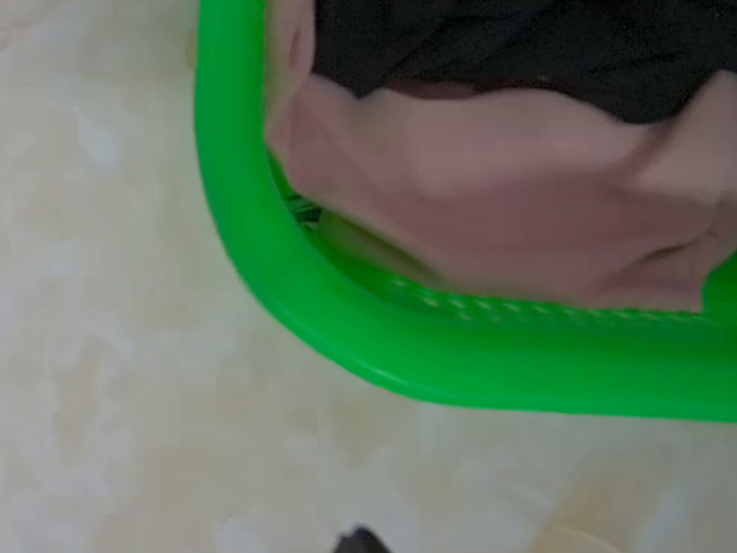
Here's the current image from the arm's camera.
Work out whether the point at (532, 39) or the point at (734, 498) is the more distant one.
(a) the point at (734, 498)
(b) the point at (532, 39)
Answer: a
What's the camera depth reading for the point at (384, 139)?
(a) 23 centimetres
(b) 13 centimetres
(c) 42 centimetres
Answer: a
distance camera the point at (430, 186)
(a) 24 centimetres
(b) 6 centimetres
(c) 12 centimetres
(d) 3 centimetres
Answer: a
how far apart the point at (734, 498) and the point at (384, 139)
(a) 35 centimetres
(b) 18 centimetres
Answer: b
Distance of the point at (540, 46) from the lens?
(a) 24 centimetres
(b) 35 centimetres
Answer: a
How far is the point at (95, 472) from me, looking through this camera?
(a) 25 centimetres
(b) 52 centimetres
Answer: a
